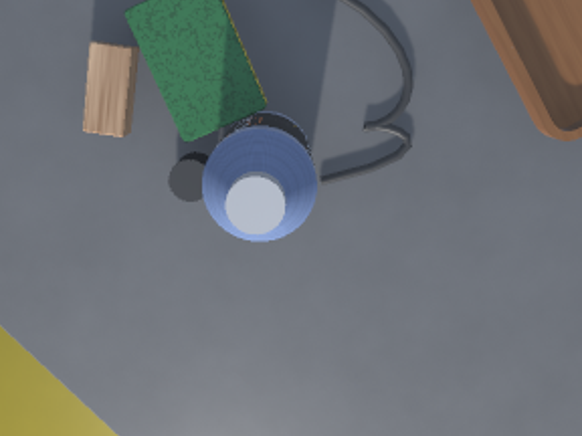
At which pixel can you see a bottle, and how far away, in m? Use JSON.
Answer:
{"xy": [257, 188], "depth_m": 0.305}

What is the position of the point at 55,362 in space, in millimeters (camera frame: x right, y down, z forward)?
(-187, 114, 489)

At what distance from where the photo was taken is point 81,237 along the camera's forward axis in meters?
0.461

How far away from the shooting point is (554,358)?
49.0cm

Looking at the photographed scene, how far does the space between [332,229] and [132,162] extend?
155 millimetres

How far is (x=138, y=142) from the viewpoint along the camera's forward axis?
0.442 metres

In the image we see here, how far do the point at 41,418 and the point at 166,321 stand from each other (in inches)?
38.62

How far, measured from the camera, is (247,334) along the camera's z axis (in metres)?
0.483

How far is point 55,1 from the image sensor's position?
41.5cm

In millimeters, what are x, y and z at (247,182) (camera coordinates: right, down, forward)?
(-22, -18, 304)

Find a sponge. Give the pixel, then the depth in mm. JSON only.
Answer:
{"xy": [197, 57], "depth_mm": 401}

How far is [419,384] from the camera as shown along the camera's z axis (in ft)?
1.626

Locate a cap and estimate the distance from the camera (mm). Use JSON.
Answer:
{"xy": [188, 176], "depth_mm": 417}

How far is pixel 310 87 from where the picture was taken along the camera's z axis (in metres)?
0.432

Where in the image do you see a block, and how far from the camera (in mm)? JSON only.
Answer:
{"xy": [110, 87], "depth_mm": 407}

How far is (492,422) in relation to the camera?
50.5 centimetres
